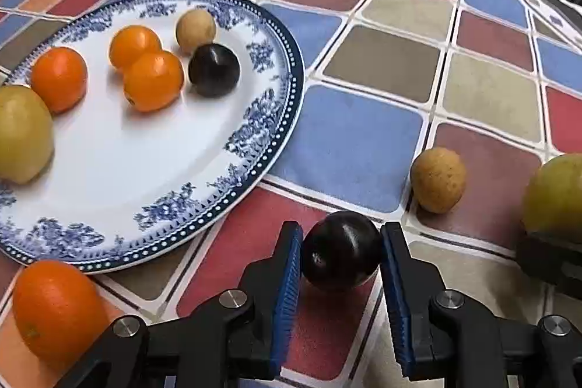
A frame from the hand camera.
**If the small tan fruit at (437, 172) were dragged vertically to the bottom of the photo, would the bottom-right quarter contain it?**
Yes

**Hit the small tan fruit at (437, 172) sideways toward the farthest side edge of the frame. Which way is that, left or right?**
Left

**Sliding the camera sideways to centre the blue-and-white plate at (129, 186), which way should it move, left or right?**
Left

